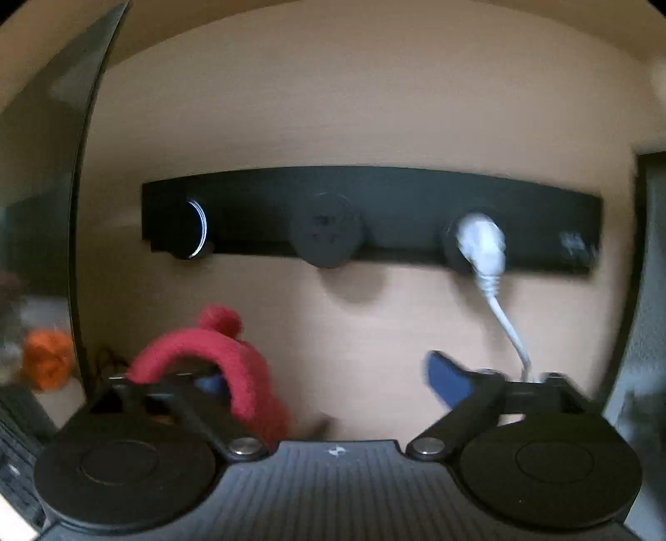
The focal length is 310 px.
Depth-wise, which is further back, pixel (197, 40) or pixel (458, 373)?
pixel (197, 40)
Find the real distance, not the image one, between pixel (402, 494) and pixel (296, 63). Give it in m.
0.301
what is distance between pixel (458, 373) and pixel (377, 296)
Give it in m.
0.186
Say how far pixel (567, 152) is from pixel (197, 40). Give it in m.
0.383
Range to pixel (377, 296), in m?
0.291
